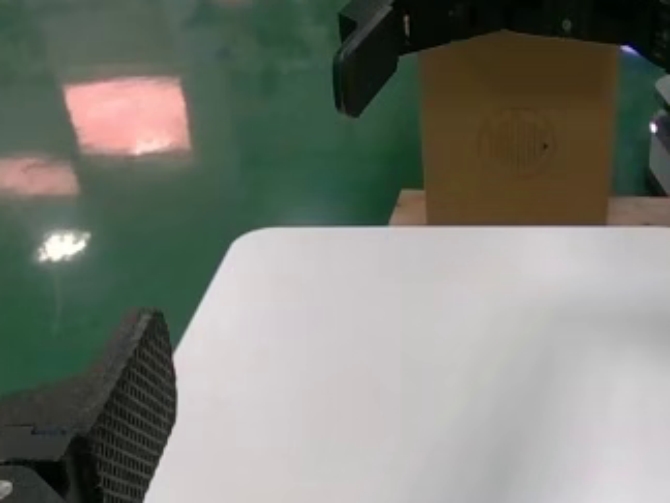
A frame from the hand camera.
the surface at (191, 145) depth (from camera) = 248cm
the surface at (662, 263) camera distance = 57cm
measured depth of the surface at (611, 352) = 50cm
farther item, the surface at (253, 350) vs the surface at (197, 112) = the surface at (197, 112)
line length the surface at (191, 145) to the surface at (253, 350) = 202cm
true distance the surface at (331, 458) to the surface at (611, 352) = 17cm
